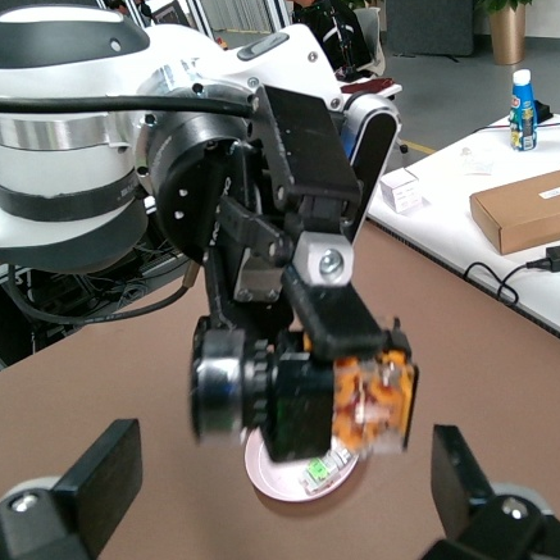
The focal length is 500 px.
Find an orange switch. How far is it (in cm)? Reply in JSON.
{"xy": [374, 401], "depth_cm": 19.3}
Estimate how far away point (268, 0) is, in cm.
115.8
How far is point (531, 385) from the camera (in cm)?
76.1
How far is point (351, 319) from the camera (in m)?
0.19
